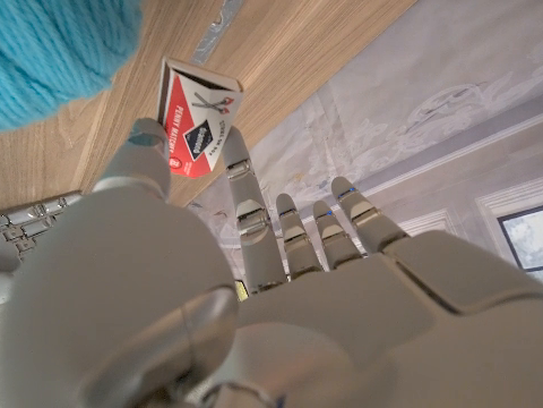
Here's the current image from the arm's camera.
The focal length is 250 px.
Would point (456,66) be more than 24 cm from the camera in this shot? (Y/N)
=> Y.
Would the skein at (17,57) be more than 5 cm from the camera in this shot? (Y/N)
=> Y.
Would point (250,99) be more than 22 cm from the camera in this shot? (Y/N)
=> Y.
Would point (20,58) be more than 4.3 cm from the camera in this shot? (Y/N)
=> Y.
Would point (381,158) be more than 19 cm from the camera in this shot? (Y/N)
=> Y.
